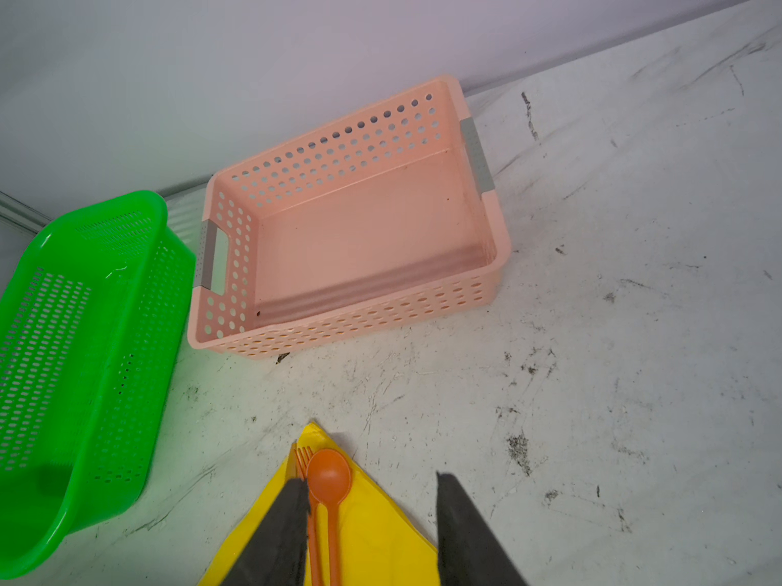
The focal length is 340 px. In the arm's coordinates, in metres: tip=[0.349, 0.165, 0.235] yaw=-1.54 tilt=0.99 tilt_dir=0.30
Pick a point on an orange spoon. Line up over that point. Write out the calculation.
Orange spoon: at (329, 473)
Spot straight below the gripper: (466, 485)
Gap right in the picture ≈ -0.113 m
Gap up in the picture ≈ 0.010 m
Picture right, in the arm's axes = (cos(yaw), sin(yaw)) = (cos(-1.54), sin(-1.54)) = (0.031, -1.000)
Picture up, in the arm's axes = (-sin(yaw), cos(yaw)) = (1.000, 0.031)
Move = gap right × picture right + gap up × picture up = -0.113 × (0.031, -1.000) + 0.010 × (1.000, 0.031) = (0.006, 0.113) m
Target = tip + move = (0.349, 0.165) + (0.006, 0.113) = (0.355, 0.278) m
Distance to move = √(0.006² + 0.113²) = 0.113 m
Lined up to begin with (within 0.02 m)? 0.113 ≥ 0.02, so no
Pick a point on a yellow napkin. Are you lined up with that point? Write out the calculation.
Yellow napkin: at (391, 579)
Spot straight below the gripper: (466, 485)
Gap right in the picture ≈ -0.065 m
Gap up in the picture ≈ -0.060 m
Picture right, in the arm's axes = (cos(yaw), sin(yaw)) = (cos(-1.54), sin(-1.54)) = (0.031, -1.000)
Picture up, in the arm's axes = (-sin(yaw), cos(yaw)) = (1.000, 0.031)
Move = gap right × picture right + gap up × picture up = -0.065 × (0.031, -1.000) + (-0.060) × (1.000, 0.031) = (-0.062, 0.063) m
Target = tip + move = (0.349, 0.165) + (-0.062, 0.063) = (0.287, 0.228) m
Distance to move = √((-0.062)² + 0.063²) = 0.088 m
Lined up (within 0.02 m)? 0.088 ≥ 0.02, so no
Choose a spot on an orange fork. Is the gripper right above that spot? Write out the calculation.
Orange fork: at (302, 452)
Spot straight below the gripper: (466, 485)
Gap right in the picture ≈ -0.145 m
Gap up in the picture ≈ 0.028 m
Picture right, in the arm's axes = (cos(yaw), sin(yaw)) = (cos(-1.54), sin(-1.54)) = (0.031, -1.000)
Picture up, in the arm's axes = (-sin(yaw), cos(yaw)) = (1.000, 0.031)
Move = gap right × picture right + gap up × picture up = -0.145 × (0.031, -1.000) + 0.028 × (1.000, 0.031) = (0.024, 0.146) m
Target = tip + move = (0.349, 0.165) + (0.024, 0.146) = (0.373, 0.311) m
Distance to move = √(0.024² + 0.146²) = 0.148 m
Lined up (within 0.02 m)? 0.148 ≥ 0.02, so no
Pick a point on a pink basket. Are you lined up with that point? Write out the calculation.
Pink basket: at (360, 224)
Spot straight below the gripper: (466, 485)
Gap right in the picture ≈ -0.083 m
Gap up in the picture ≈ 0.258 m
Picture right, in the arm's axes = (cos(yaw), sin(yaw)) = (cos(-1.54), sin(-1.54)) = (0.031, -1.000)
Picture up, in the arm's axes = (-sin(yaw), cos(yaw)) = (1.000, 0.031)
Move = gap right × picture right + gap up × picture up = -0.083 × (0.031, -1.000) + 0.258 × (1.000, 0.031) = (0.255, 0.091) m
Target = tip + move = (0.349, 0.165) + (0.255, 0.091) = (0.604, 0.256) m
Distance to move = √(0.255² + 0.091²) = 0.271 m
Lined up (within 0.02 m)? 0.271 ≥ 0.02, so no
